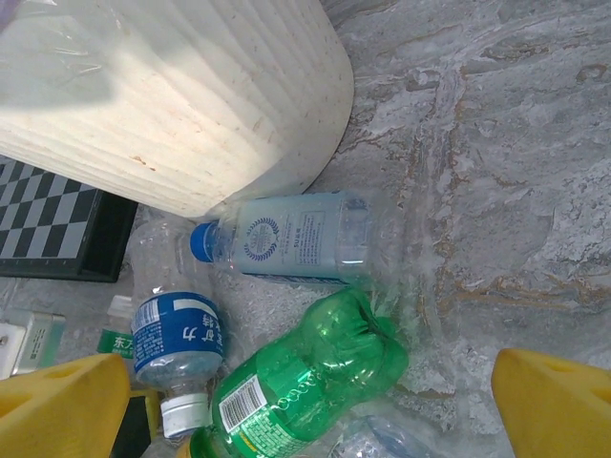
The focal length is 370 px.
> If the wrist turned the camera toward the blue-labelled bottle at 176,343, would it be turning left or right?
left
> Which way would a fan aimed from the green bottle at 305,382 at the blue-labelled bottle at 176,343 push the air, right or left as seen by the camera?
left
